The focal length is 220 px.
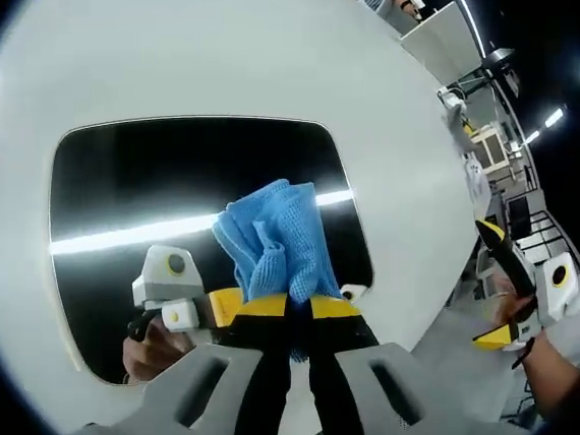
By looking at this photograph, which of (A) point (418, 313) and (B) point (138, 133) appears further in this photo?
(A) point (418, 313)

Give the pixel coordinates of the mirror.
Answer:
(122, 180)

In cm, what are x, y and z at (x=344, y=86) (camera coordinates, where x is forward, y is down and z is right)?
(24.2, -17.3, 7.2)

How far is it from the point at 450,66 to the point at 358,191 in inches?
51.47

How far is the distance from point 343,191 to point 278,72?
14.0cm

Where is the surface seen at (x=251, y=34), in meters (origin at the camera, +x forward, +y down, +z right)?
(0.185, -0.217, -0.047)

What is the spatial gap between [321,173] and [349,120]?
98 millimetres

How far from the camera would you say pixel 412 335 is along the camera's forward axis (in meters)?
0.203

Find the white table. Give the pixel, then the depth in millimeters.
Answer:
(214,48), 154 millimeters

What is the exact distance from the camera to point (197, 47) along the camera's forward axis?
5.72 inches

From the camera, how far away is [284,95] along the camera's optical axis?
0.183 meters

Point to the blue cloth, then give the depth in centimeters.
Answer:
(275, 241), 12.0 centimeters

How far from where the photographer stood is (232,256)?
12.0 cm

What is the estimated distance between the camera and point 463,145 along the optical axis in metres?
0.538

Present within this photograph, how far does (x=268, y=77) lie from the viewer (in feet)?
0.584

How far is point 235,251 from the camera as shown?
0.119m

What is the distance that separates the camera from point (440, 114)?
551 mm

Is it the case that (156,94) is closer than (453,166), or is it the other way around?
(156,94)

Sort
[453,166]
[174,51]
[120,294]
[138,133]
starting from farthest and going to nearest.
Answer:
[453,166] > [174,51] > [138,133] > [120,294]

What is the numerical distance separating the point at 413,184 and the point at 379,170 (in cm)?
8.5
